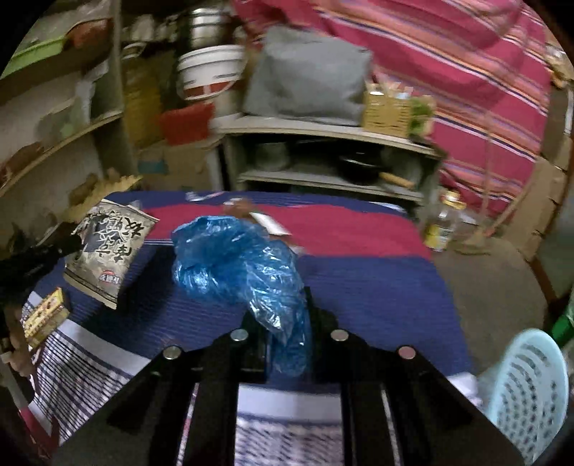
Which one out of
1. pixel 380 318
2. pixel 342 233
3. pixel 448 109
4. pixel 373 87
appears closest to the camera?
pixel 380 318

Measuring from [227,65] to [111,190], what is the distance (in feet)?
2.166

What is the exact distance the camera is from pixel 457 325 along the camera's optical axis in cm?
18.8

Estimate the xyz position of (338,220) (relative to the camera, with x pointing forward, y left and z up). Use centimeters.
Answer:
(32.6, -7.5, 2.2)

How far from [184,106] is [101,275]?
931 mm

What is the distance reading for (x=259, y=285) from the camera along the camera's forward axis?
103 millimetres

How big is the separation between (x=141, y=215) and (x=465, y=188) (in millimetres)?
1390

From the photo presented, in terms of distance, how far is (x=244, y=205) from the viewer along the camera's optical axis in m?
0.292

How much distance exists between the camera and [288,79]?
61.2 centimetres

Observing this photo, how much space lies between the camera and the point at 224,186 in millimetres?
758

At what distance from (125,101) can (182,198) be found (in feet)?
1.862

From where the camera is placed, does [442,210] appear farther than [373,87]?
Yes

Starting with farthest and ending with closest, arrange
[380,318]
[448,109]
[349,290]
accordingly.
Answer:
[448,109], [349,290], [380,318]

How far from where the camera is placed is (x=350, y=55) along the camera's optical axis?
19.81 inches

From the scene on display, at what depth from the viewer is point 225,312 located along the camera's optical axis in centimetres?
22.5

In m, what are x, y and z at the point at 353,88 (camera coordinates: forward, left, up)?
(0.562, -0.208, 0.466)

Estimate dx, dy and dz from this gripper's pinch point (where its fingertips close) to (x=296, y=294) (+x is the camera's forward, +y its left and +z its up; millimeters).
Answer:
(-27, -3, 9)

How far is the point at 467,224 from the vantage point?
1019 mm

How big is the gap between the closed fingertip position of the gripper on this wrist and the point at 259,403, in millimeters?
114

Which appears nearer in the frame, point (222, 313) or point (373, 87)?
point (222, 313)

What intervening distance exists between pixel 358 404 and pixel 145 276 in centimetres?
30.6

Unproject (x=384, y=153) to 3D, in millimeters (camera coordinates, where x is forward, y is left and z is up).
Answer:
(759, -375, 317)

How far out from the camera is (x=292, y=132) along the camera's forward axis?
62.1 cm

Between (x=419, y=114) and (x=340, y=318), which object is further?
(x=419, y=114)

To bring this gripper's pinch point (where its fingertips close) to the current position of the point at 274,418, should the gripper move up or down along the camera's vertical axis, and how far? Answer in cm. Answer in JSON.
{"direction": "down", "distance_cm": 11.8}

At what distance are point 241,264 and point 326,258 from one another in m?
0.178

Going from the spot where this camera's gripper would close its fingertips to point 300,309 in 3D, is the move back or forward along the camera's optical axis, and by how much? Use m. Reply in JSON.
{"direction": "back", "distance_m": 0.031}
